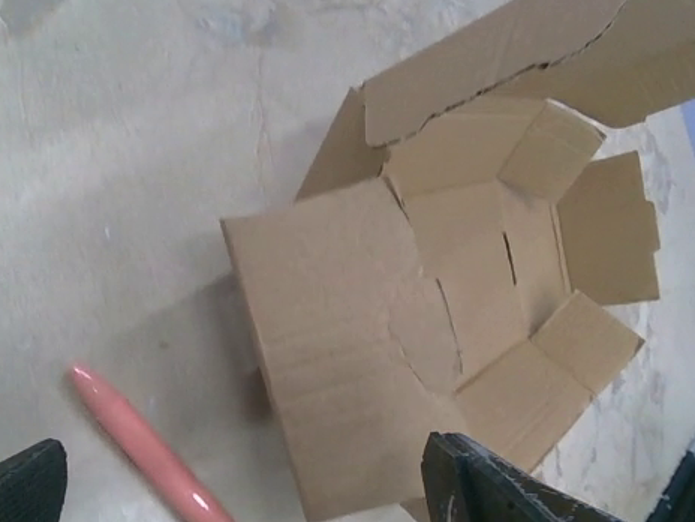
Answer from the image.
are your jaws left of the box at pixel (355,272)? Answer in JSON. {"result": true}
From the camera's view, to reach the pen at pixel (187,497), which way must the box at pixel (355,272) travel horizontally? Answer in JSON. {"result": "left"}
